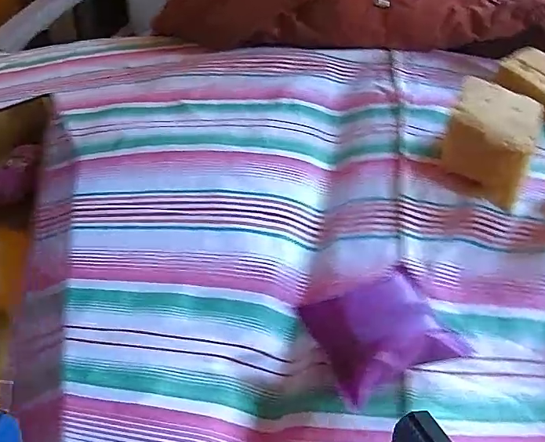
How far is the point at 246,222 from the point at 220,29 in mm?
221

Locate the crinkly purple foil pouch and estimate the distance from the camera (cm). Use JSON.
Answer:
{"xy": [381, 335], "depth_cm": 18.2}

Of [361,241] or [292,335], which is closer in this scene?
[292,335]

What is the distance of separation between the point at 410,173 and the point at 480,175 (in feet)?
0.146

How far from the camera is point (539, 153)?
12.39 inches

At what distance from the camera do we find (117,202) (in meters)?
0.294

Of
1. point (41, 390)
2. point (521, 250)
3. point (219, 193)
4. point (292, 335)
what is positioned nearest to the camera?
point (41, 390)

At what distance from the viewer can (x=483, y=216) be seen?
0.873 ft

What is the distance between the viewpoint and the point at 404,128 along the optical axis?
328mm

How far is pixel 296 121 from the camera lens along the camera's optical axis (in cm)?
34.3

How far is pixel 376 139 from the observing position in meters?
0.323

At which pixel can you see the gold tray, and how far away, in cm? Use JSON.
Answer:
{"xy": [20, 124], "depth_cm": 31.9}

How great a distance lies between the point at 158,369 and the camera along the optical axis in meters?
0.208

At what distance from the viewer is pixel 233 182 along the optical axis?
297mm

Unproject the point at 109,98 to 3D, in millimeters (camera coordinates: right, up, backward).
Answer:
(-138, 109, -393)

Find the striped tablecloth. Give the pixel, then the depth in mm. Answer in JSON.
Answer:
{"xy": [208, 324], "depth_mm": 225}

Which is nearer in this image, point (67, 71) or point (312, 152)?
point (312, 152)

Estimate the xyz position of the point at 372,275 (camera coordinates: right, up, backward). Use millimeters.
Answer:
(51, -27, -239)

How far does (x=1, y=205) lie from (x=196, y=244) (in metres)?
0.148

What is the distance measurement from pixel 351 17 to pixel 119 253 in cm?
28.1
